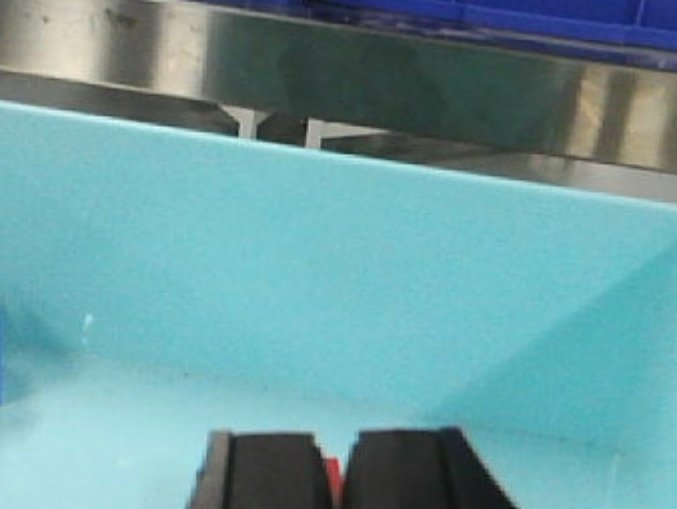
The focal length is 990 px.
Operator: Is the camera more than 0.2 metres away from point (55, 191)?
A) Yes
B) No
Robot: A
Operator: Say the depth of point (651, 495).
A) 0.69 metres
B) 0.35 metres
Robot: B
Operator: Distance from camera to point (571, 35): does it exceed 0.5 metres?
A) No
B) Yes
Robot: B
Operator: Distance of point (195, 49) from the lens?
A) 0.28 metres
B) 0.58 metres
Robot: B
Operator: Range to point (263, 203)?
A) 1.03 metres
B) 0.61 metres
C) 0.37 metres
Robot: C
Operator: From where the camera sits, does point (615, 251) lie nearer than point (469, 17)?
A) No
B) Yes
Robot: B
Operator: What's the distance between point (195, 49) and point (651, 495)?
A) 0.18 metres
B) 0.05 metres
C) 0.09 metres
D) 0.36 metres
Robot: D
